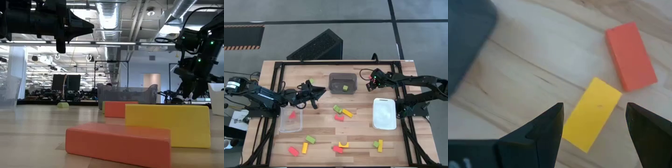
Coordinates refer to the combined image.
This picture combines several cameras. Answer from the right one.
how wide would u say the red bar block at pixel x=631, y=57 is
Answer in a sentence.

Edge to edge, the red bar block at pixel x=631, y=57 spans 3.1 cm.

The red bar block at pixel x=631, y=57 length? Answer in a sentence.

The longest visible dimension of the red bar block at pixel x=631, y=57 is 6.1 cm.

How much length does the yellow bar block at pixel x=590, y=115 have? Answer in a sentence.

End to end, the yellow bar block at pixel x=590, y=115 spans about 5.9 cm.

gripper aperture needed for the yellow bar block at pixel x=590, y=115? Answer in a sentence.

Width-wise, the yellow bar block at pixel x=590, y=115 comes in at 2.9 cm.

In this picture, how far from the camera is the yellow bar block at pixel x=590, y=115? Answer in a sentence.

The yellow bar block at pixel x=590, y=115 is at a depth of 13.3 cm.

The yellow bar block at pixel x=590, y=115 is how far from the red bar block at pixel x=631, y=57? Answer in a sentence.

The yellow bar block at pixel x=590, y=115 lies at a distance from the red bar block at pixel x=631, y=57 of about 6.4 cm.

